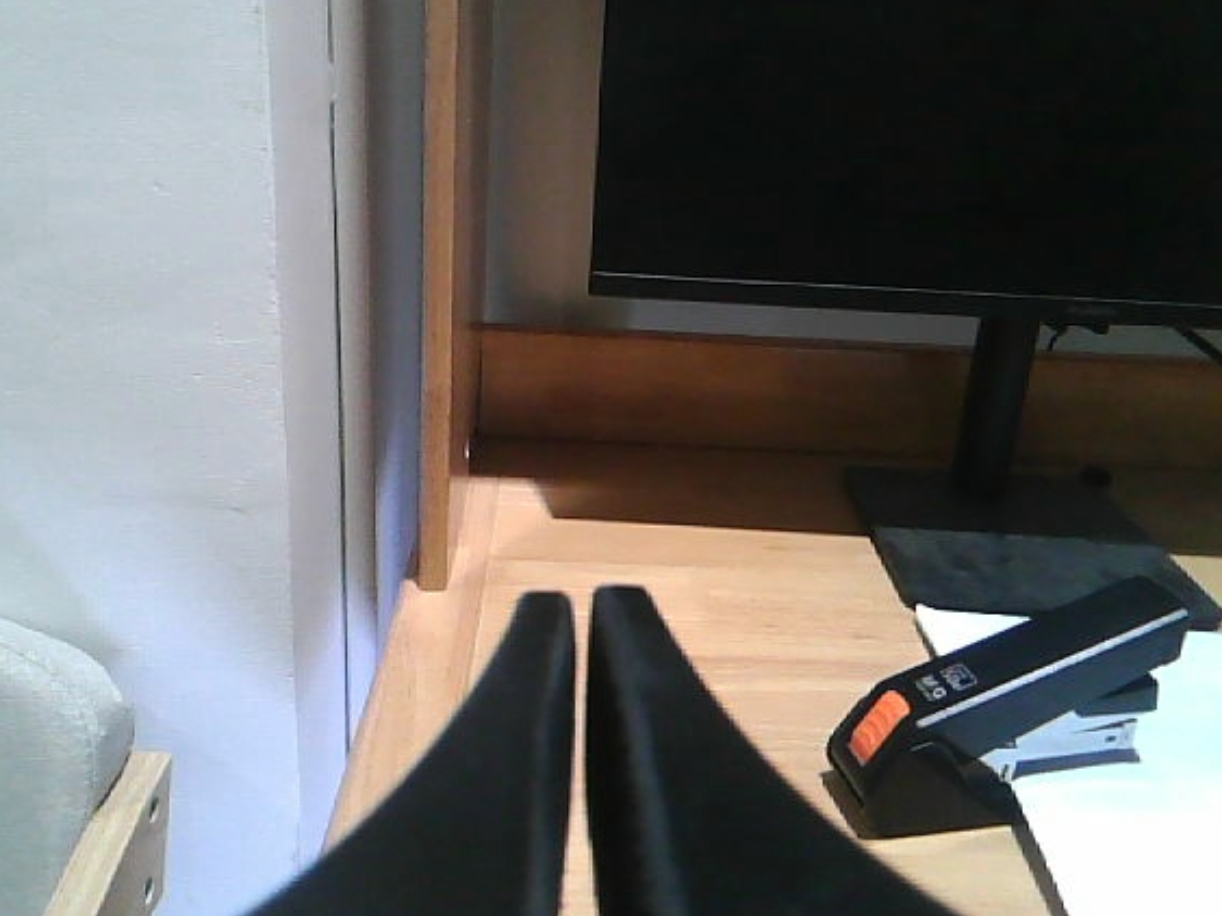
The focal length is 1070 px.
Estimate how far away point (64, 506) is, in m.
0.553
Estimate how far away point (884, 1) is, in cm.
52.5
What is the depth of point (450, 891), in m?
0.064
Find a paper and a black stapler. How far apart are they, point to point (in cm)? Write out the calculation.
Paper: at (1173, 847), depth ≈ 41.4 cm
Black stapler: at (1051, 691), depth ≈ 42.4 cm
Offset across the image ≈ 7.1 cm
Depth offset = 42.4 - 41.4 = 1.0 cm
Distance = √(offset across the image² + depth offset²) = √(7.1² + 1.0²) = 7.2 cm
